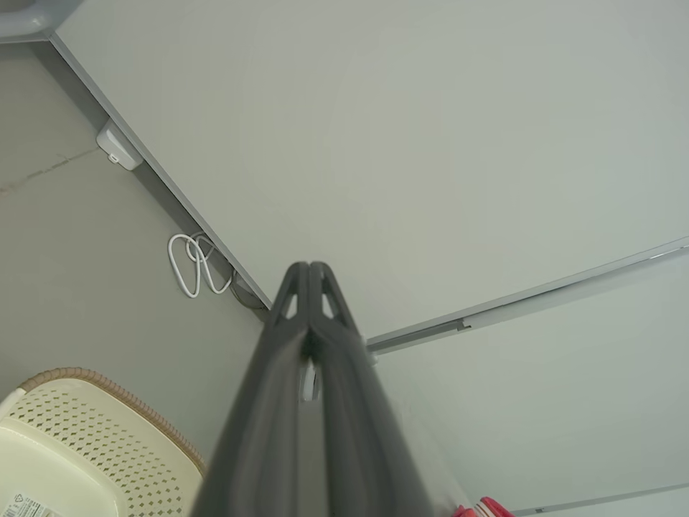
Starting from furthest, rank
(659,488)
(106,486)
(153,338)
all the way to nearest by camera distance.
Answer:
(659,488) → (153,338) → (106,486)

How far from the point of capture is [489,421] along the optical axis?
3.767 feet

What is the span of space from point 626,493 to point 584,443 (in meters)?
0.446

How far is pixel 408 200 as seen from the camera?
734 mm

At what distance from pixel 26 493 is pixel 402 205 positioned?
725 millimetres

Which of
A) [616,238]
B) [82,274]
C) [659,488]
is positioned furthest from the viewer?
[659,488]

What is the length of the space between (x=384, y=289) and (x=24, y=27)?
33.66 inches

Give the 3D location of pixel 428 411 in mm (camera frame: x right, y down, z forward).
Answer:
(264, 481, 1134)

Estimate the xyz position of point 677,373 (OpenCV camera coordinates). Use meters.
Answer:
(0.908, 0.313, 0.986)

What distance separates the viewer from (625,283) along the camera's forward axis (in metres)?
0.829

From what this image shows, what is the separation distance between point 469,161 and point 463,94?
126mm

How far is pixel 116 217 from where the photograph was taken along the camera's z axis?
64.3 centimetres

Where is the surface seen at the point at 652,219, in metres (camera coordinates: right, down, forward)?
(0.636, -0.081, 0.744)

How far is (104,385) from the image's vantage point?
36.0 cm

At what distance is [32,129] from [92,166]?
111 mm

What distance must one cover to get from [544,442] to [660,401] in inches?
13.98

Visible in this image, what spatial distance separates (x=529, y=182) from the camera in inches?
27.79

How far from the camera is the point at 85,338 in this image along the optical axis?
51.0cm

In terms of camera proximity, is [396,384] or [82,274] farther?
[396,384]

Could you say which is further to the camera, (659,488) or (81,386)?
(659,488)

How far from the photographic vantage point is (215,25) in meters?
0.556

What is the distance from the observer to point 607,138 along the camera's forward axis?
2.148 ft
